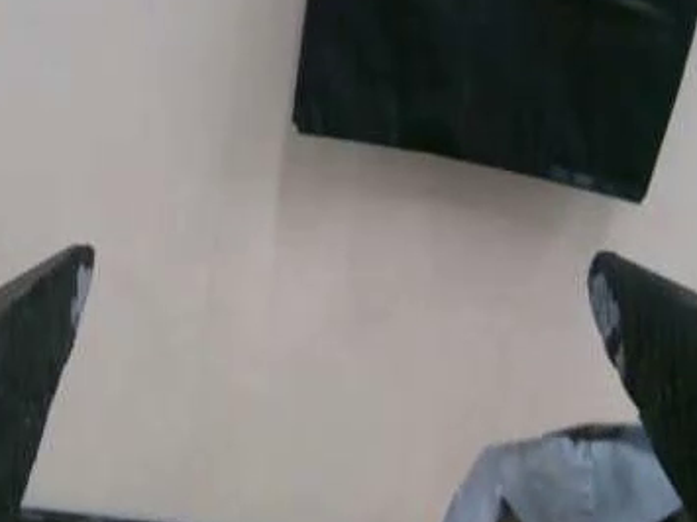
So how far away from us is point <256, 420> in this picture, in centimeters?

64.0

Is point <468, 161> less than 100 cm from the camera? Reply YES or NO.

YES.

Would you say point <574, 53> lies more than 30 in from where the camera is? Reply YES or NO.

NO.

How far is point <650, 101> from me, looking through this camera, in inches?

21.6

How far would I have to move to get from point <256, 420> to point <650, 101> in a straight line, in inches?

16.4

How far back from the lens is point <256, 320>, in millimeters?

601

